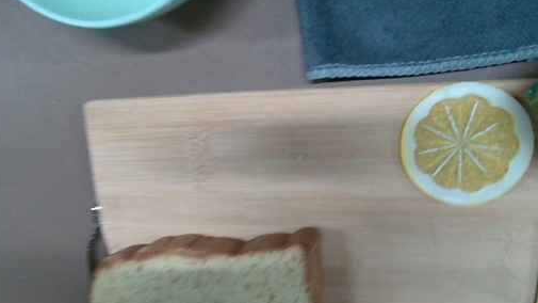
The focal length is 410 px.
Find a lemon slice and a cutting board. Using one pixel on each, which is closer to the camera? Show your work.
Lemon slice: at (468, 139), depth ≈ 19.4 cm
Cutting board: at (437, 277), depth ≈ 21.6 cm
Comparison: 19.4 < 21.6
Closer to the camera: lemon slice
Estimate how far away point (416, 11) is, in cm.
19.5
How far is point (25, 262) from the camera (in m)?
0.29
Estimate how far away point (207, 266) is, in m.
0.23
